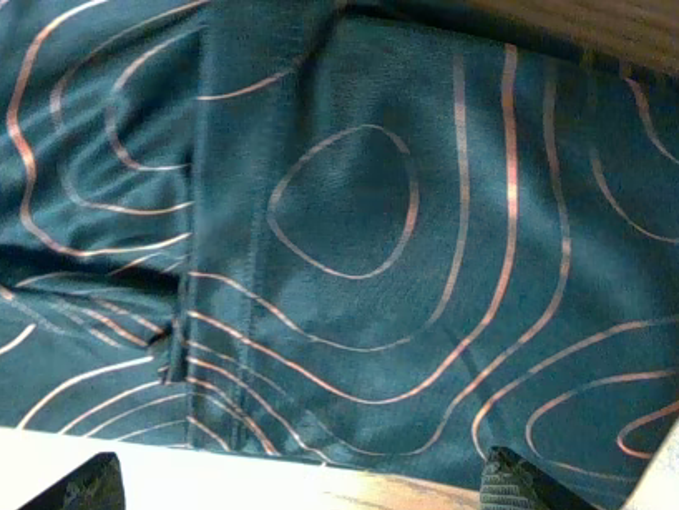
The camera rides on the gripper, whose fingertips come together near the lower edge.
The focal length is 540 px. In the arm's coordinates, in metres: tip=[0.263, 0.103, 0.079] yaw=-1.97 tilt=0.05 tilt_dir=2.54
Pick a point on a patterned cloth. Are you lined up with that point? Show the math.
Patterned cloth: pixel (354, 235)
Spot straight below the gripper: (303, 286)
Error right in the image ≈ 0.015 m
Error up in the image ≈ 0.017 m
Image right, in the arm's axes = (cos(yaw), sin(yaw)) = (cos(-1.97), sin(-1.97)) = (-0.389, -0.921)
Image up, in the arm's axes = (-sin(yaw), cos(yaw)) = (0.921, -0.389)
Move = error right × image right + error up × image up = 0.015 × (-0.389, -0.921) + 0.017 × (0.921, -0.389) = (0.010, -0.020) m
Goal = tip + move = (0.263, 0.103) + (0.010, -0.020) = (0.273, 0.083) m
Length of the move = √(0.010² + (-0.020)²) = 0.022 m
Lined up (within 0.02 m)? 0.022 ≥ 0.02, so no
